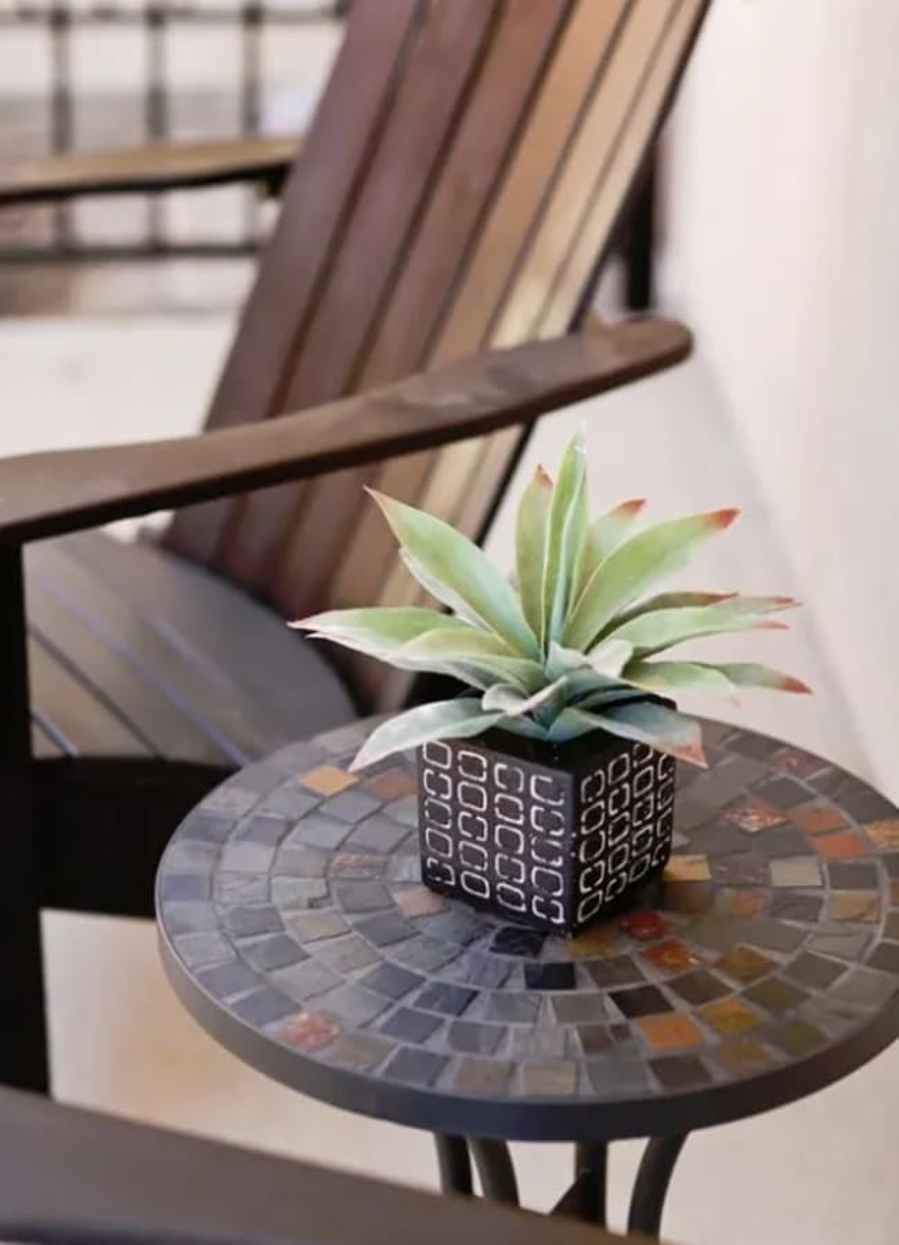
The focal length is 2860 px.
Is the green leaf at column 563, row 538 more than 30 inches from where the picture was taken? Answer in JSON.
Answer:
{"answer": true}
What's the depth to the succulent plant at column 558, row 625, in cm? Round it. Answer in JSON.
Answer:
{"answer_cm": 157}
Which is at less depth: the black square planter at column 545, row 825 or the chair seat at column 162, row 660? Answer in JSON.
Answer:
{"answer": "black square planter"}
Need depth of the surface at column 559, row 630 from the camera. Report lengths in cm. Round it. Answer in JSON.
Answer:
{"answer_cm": 157}
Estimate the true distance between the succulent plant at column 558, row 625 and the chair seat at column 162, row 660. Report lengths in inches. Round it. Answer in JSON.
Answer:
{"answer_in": 30}
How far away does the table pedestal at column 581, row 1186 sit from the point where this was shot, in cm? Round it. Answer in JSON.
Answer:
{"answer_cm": 170}
